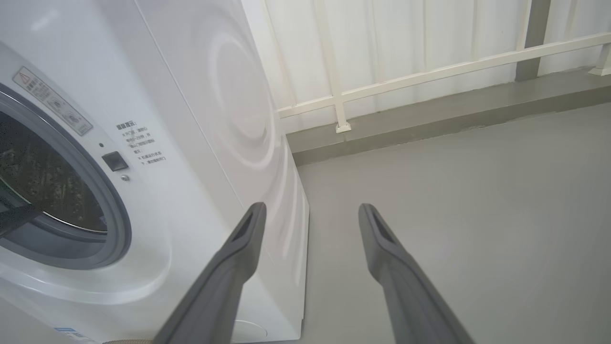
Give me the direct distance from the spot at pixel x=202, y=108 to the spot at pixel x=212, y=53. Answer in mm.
approximately 109 millimetres

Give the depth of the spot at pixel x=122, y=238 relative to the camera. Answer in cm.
approximately 34.6 centimetres

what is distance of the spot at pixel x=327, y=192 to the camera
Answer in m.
approximately 0.916 metres

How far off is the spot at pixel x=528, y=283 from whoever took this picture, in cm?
approximately 45.9 centimetres

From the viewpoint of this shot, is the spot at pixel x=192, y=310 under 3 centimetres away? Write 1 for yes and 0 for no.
0

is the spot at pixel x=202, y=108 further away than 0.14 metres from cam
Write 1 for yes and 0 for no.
1

